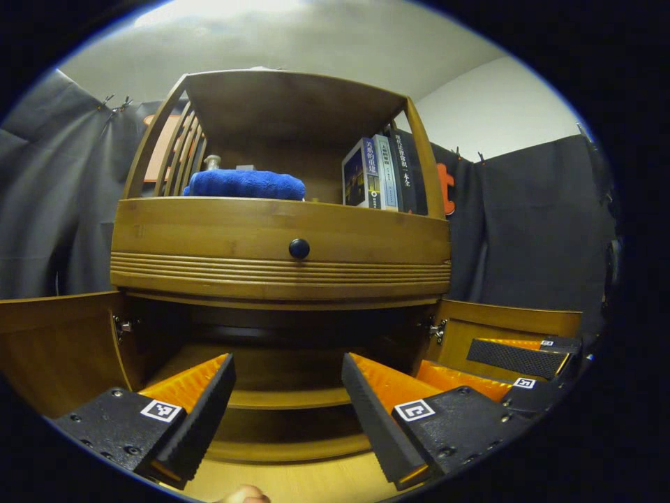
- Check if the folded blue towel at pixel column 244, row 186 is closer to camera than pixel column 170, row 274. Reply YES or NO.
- NO
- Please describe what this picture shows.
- A fisheye view shows black and orange gripper jaws before a wooden cabinet with open lower doors, a closed drawer, and an upper shelf holding a blue cloth and books.
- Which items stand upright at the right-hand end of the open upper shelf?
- Several books
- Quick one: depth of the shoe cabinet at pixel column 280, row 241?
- ~27.0 centimeters
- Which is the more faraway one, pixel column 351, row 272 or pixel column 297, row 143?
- pixel column 297, row 143
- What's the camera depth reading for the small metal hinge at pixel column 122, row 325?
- ~19.1 centimeters
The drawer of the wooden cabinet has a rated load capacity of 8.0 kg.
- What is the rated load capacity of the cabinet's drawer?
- 8.0 kg
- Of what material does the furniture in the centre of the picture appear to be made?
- Wood
